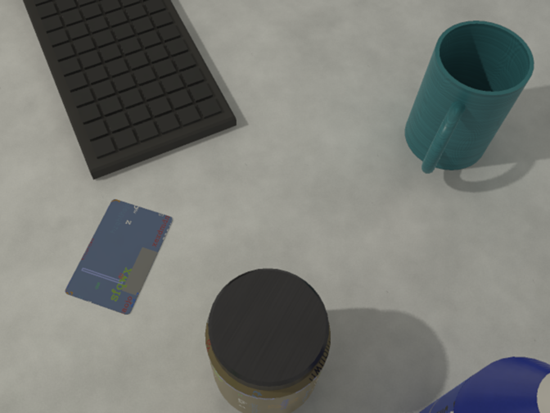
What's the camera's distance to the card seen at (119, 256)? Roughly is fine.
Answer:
0.46m.
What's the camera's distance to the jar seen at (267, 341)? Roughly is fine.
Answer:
0.33m.
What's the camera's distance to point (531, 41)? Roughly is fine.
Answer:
0.58m.
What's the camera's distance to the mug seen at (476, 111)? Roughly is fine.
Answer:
0.43m.
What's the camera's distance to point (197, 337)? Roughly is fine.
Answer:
0.43m.
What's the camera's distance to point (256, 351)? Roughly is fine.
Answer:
0.33m.
